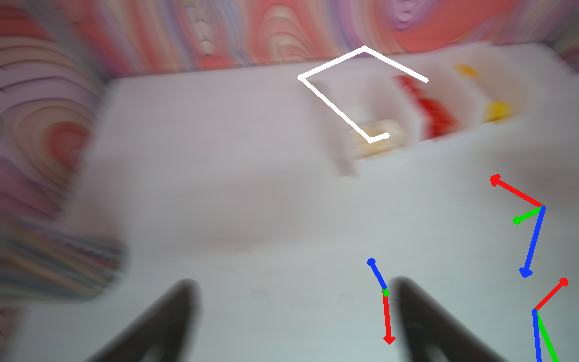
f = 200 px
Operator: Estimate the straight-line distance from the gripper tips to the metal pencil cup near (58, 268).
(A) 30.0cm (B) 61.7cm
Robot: (A) 30.0cm
